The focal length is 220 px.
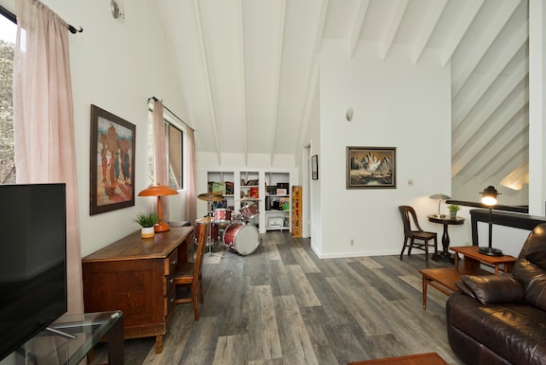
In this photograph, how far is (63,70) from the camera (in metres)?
1.61

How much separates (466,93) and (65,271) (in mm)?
6182

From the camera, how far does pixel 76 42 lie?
187 centimetres

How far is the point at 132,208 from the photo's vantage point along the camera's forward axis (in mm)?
2691

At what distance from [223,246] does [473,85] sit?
19.2ft

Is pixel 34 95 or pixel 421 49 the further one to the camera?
pixel 421 49

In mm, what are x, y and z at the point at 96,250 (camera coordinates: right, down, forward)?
(-1553, 603, 2039)

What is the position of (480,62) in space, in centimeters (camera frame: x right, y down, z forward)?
(371, -215, 387)

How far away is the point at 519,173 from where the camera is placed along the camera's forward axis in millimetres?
5274

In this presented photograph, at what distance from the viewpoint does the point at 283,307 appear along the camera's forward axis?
249 centimetres

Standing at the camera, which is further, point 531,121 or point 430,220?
point 430,220

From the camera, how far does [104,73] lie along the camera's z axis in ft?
7.21

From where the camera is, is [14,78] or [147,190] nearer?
[14,78]

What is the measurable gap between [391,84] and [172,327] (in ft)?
16.1

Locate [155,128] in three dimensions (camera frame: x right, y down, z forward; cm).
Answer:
(-162, -75, 317)

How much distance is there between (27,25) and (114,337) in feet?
6.23

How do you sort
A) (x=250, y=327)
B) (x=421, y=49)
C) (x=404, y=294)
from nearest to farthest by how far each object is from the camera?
(x=250, y=327), (x=404, y=294), (x=421, y=49)

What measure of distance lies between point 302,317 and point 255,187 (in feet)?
12.8

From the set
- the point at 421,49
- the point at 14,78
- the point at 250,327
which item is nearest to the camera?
the point at 14,78

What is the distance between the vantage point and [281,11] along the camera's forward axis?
337cm

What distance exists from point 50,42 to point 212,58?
290 centimetres

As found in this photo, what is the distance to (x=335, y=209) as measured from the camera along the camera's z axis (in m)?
4.05

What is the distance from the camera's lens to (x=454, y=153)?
515 cm
